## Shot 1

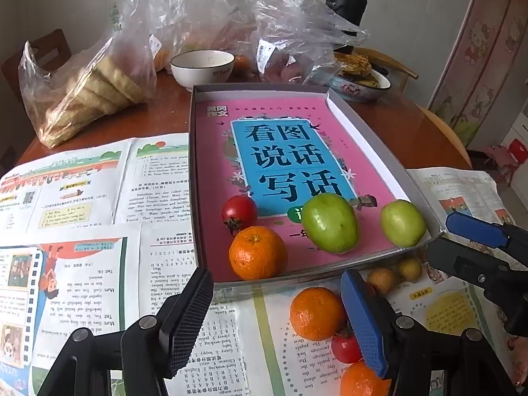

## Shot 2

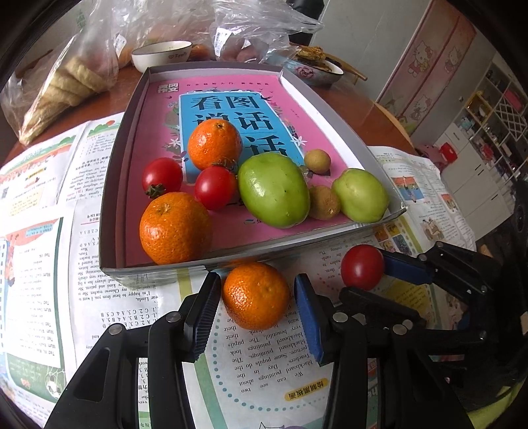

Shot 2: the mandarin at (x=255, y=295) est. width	0.038 metres
